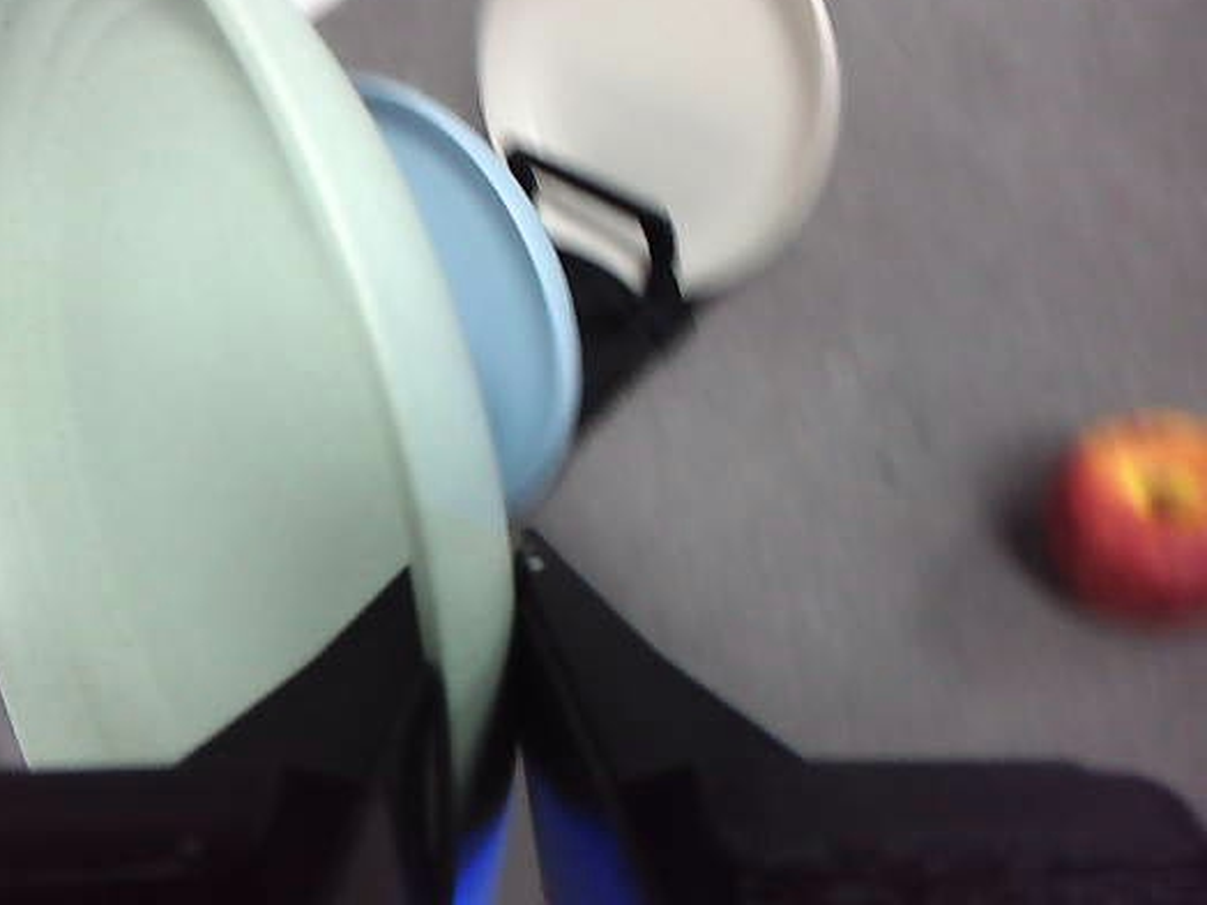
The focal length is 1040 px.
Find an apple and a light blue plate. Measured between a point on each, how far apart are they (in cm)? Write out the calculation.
Apple: at (1127, 535), depth ≈ 35.6 cm
Light blue plate: at (507, 284), depth ≈ 41.3 cm
Difference in the image plane ≈ 22.6 cm
Depth difference = 41.3 - 35.6 = 5.7 cm
Distance = sqrt(difference in the image plane^2 + depth difference^2) = sqrt(22.6^2 + 5.7^2) = 23.3 cm
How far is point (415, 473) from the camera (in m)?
0.094
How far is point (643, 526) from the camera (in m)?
0.473
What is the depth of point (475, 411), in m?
0.103
